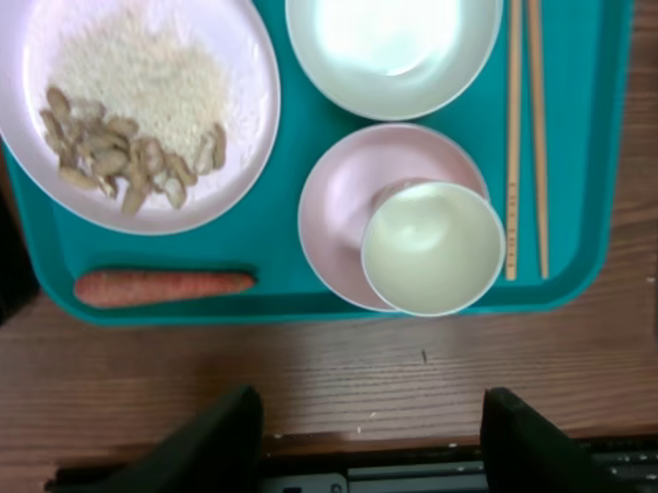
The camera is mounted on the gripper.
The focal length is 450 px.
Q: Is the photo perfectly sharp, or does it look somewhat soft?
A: It looks somewhat soft and slightly blurry.
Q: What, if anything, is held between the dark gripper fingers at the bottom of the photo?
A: Nothing is held between the gripper fingers.
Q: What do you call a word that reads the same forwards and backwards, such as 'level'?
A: A word like that is called a palindrome.
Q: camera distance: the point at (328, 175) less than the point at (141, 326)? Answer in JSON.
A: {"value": true}
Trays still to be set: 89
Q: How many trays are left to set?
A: 89 trays
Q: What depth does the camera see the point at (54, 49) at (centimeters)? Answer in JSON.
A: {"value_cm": 30.4}
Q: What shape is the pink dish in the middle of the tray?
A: Round
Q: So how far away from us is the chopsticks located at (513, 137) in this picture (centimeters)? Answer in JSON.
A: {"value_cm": 29.5}
